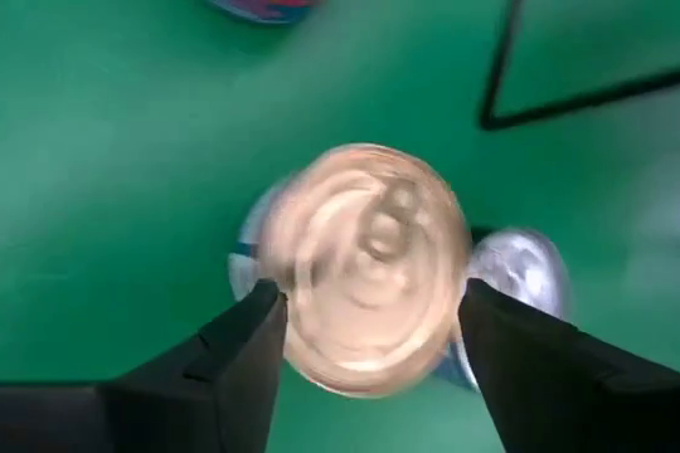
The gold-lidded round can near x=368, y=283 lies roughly 1 in from the fingertips.
